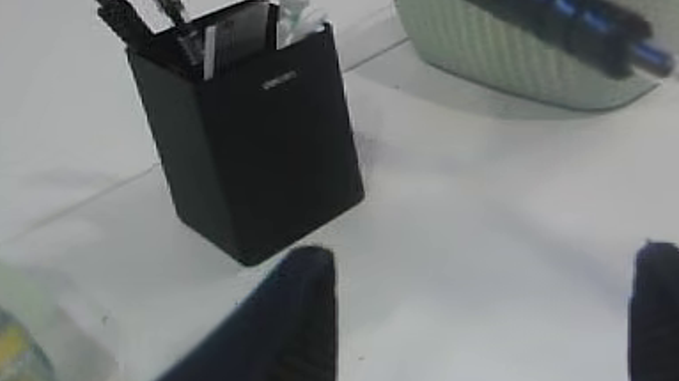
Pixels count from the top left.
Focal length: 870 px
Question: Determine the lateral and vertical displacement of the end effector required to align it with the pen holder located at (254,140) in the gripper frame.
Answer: 103 mm to the left; 102 mm down

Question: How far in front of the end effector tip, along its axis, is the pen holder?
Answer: ~270 mm

